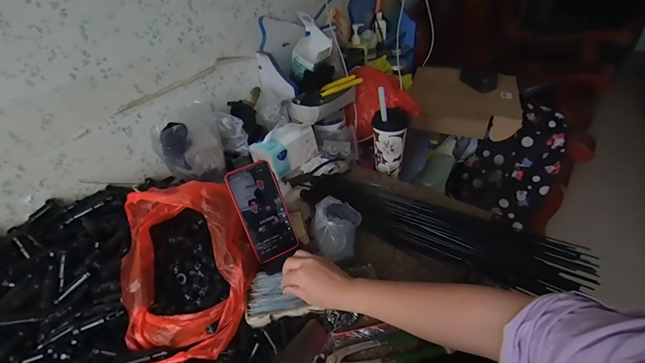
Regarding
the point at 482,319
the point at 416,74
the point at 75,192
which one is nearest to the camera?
the point at 482,319

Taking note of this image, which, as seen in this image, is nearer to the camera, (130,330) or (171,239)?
(130,330)

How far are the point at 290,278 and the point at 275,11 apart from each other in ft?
2.43

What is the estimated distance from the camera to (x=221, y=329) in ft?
1.60

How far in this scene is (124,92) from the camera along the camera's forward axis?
0.67 meters

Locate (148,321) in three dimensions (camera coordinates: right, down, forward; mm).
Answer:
(-259, 207, 480)

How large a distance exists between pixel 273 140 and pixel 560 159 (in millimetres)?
1029

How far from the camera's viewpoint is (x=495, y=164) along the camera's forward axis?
1.26 metres

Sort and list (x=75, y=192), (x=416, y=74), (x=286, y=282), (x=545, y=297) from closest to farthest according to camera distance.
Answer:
(x=545, y=297), (x=286, y=282), (x=75, y=192), (x=416, y=74)

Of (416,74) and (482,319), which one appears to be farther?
(416,74)

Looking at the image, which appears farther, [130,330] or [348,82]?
[348,82]

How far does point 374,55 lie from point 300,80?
39.3 cm

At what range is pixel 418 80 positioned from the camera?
3.546 ft

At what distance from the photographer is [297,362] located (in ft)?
1.55

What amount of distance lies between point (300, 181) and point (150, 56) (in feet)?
1.38

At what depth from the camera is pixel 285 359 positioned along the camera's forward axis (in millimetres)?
471

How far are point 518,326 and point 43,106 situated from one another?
784mm

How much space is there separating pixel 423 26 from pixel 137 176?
107.9cm

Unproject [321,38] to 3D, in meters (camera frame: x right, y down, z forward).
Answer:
(-0.002, -0.404, 0.913)

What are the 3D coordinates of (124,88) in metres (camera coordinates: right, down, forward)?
(-0.407, -0.192, 0.663)

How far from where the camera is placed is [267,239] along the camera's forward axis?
55.3 cm

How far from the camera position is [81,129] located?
62.8cm

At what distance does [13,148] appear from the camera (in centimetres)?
56.3
